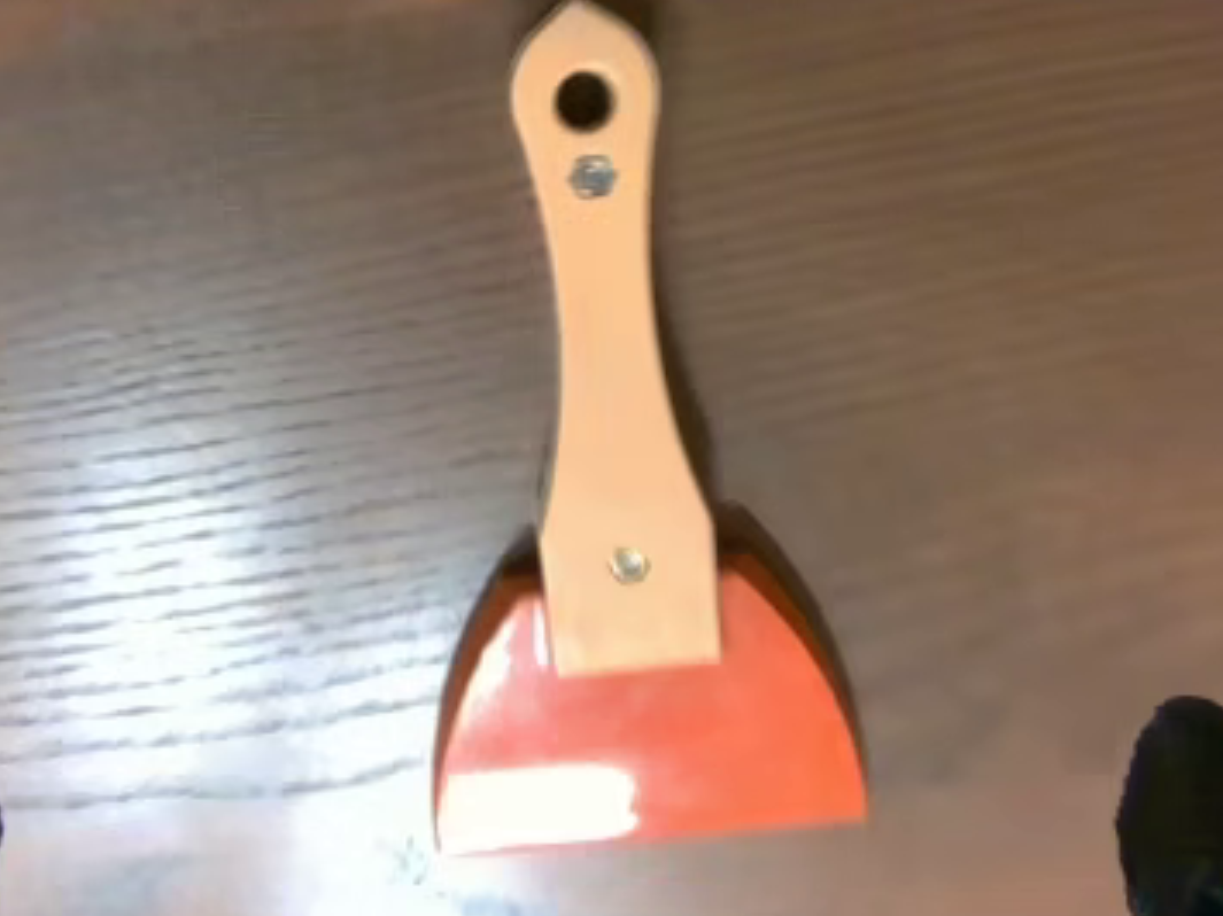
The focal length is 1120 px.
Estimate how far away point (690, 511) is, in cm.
21.4
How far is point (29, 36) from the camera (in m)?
0.200
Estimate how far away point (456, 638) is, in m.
0.242
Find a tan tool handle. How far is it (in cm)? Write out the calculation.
Location: (628, 545)
Opposite edges: (577, 1), (637, 666)
Size in the image = sqrt((637 - 577)^2 + (666 - 1)^2) = 668 px
Real size: about 12.7 cm
Depth = focal length * real size / size in the image = 1120 * 12.7 / 668 = 21.3 cm
